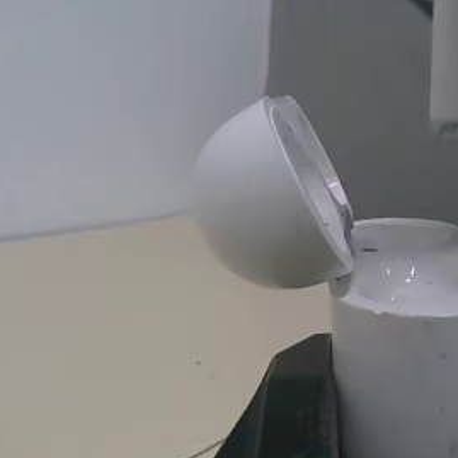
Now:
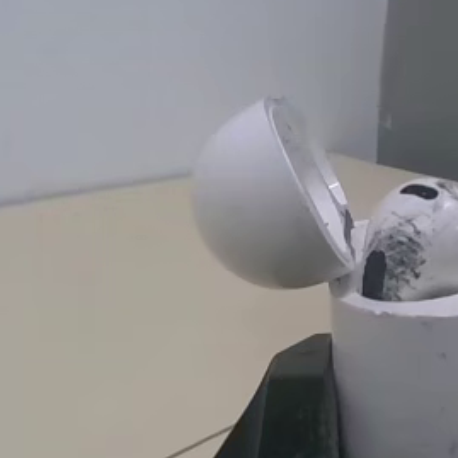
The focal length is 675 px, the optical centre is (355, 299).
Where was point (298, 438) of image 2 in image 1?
on the gripper
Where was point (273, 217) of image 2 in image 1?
moved
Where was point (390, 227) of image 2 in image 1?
moved
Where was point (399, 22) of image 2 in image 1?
[276, 83]
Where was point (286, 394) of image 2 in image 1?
on the gripper
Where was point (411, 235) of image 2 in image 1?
moved
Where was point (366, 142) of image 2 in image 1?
hidden
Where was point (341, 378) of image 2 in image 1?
on the gripper
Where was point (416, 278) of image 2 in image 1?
moved
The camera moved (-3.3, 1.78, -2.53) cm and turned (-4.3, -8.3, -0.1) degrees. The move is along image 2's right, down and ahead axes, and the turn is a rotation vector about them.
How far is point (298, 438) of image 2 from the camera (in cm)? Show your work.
Same point in image 1: it moves with the camera, so can't triangulate
Depth ≈ 6.8 cm
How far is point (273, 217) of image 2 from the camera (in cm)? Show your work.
Same point in image 1: it moved, so can't triangulate
Depth ≈ 6.8 cm
